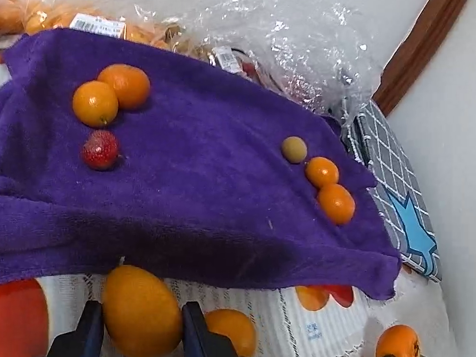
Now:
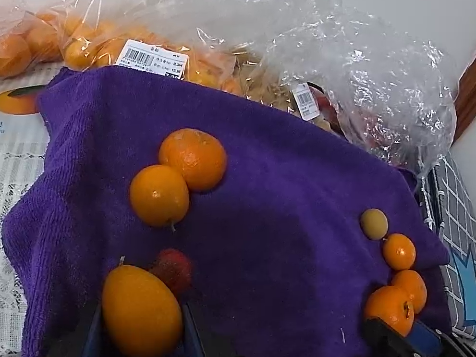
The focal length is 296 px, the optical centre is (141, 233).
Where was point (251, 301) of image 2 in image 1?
[176, 182]
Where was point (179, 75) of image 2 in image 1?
[117, 37]
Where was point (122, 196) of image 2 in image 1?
[66, 110]
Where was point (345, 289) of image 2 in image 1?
[269, 191]
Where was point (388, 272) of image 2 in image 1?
[312, 189]
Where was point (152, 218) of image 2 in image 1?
[90, 117]
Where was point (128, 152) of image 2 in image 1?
[73, 84]
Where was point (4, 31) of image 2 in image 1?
out of view
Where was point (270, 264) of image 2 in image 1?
[192, 161]
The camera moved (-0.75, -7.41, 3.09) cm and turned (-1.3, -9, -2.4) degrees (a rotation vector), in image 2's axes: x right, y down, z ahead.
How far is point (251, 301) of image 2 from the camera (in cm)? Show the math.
In image 1: (176, 182)
Lens distortion: too large to triangulate
Depth by eye ≈ 15.5 cm
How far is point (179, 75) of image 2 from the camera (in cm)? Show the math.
In image 1: (117, 37)
Lens distortion: too large to triangulate
Depth by eye ≈ 22.1 cm
